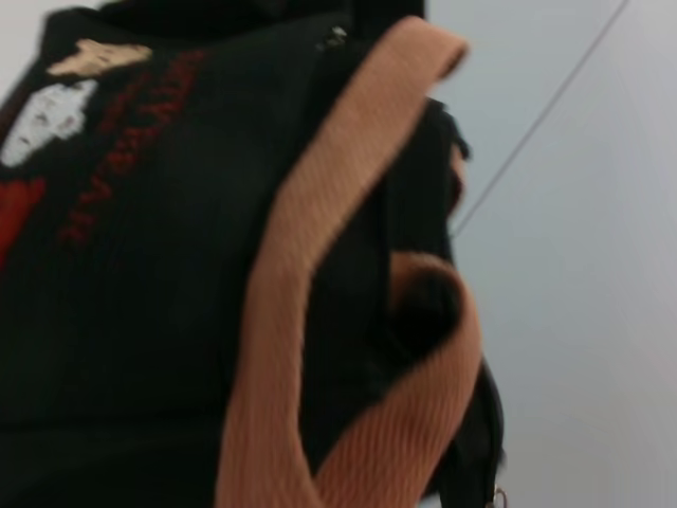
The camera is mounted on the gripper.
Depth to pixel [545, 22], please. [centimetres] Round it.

72

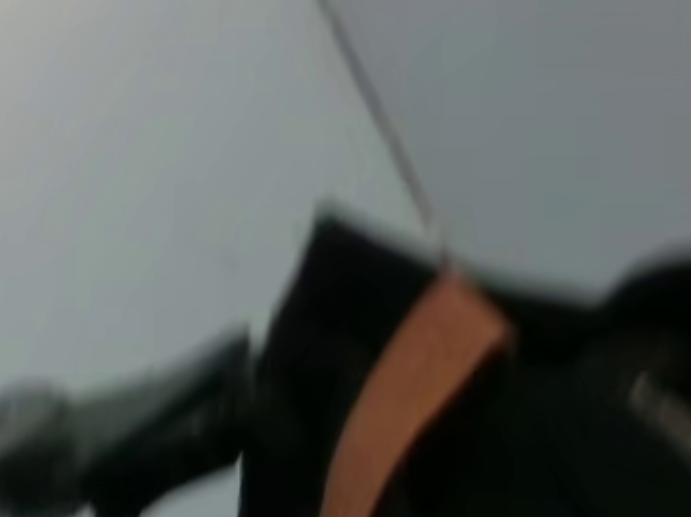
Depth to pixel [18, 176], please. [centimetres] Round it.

85

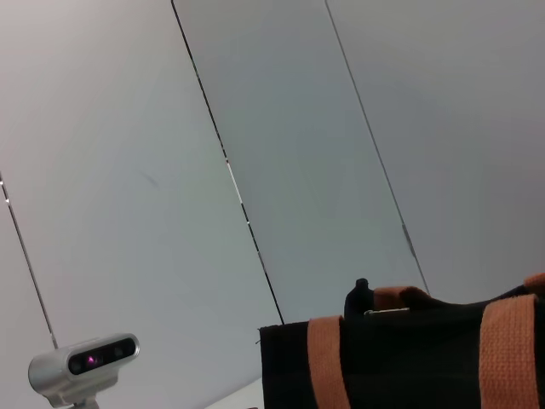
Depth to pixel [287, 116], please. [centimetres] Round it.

89

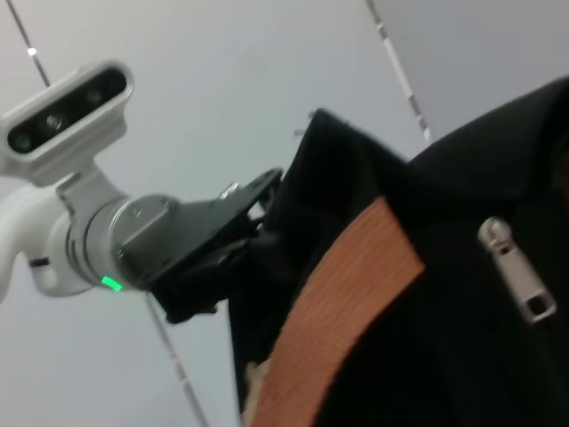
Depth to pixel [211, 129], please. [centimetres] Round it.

87

